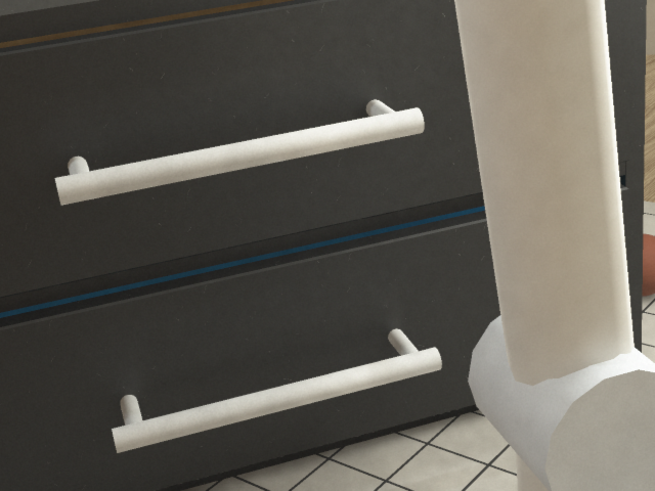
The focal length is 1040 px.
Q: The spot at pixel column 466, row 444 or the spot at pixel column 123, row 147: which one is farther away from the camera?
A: the spot at pixel column 466, row 444
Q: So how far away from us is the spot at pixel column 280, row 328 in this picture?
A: 49.6 centimeters
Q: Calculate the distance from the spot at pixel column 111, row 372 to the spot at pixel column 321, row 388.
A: 9.7 centimeters
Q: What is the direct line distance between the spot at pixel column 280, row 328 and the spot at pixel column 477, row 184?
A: 11.7 centimeters
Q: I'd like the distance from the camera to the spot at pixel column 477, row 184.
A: 49.9 centimeters
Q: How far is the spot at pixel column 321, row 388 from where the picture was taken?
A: 47.3 centimeters
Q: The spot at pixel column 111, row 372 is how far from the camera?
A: 47.8 centimeters
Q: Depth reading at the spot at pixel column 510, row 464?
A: 51.5 centimeters
